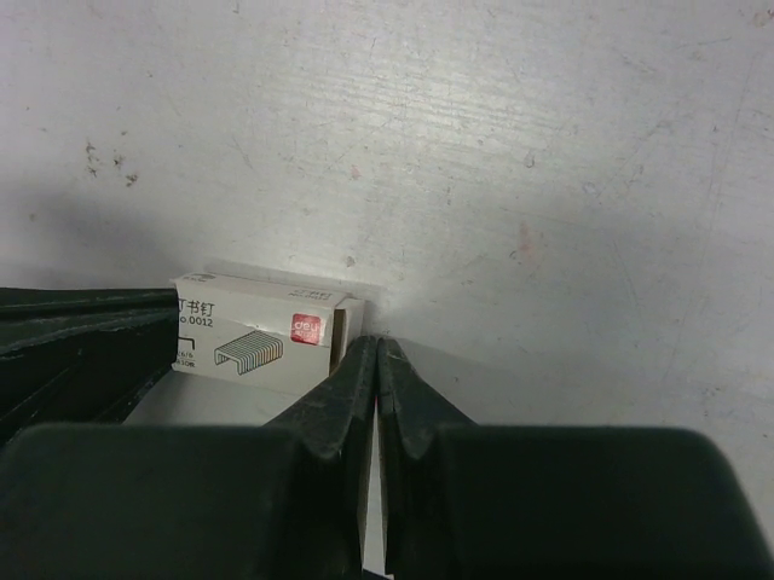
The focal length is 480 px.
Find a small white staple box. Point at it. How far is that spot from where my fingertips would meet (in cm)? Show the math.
Where the fingertips would meet: pixel (375, 348), depth ≈ 14.9 cm
Small white staple box: pixel (278, 337), depth ≈ 14.0 cm
Forward = object depth − fingertip depth = 14.0 − 14.9 = -0.9 cm
Right of the fingertips ≈ -2.8 cm
Down from the fingertips ≈ -0.4 cm
Distance = √(forward² + right² + down²) = √((-0.9)² + (-2.8)² + (-0.4)²) = 3.0 cm
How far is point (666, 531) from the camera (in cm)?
3.0
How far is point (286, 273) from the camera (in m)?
0.154
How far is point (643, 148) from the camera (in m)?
0.124
